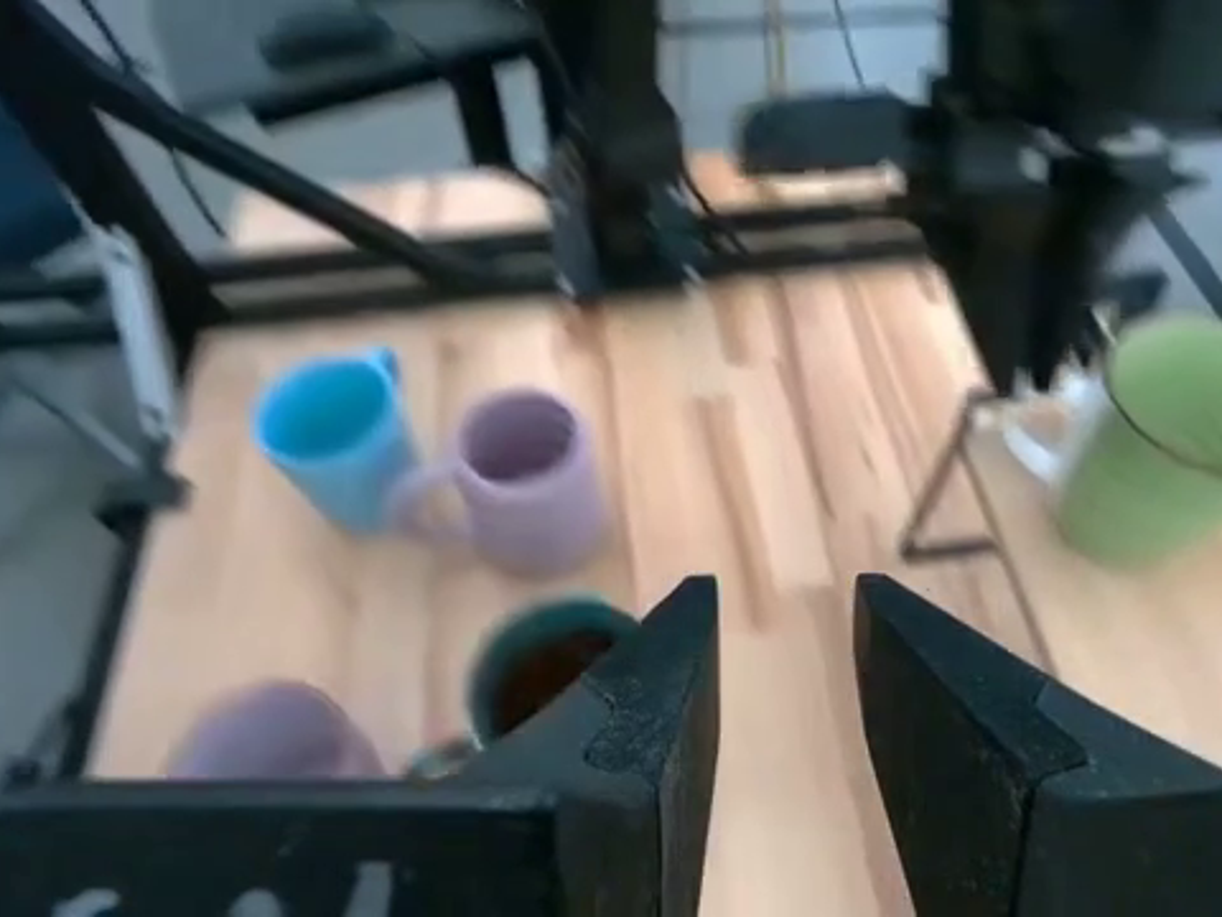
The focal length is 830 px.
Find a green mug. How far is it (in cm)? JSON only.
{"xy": [1195, 431], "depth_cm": 38.0}
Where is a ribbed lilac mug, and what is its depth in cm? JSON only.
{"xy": [515, 462], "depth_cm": 54.6}
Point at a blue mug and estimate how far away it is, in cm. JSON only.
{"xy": [329, 419], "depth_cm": 56.5}
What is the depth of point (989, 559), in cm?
58.1
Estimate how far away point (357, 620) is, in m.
0.542
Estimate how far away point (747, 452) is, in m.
0.629
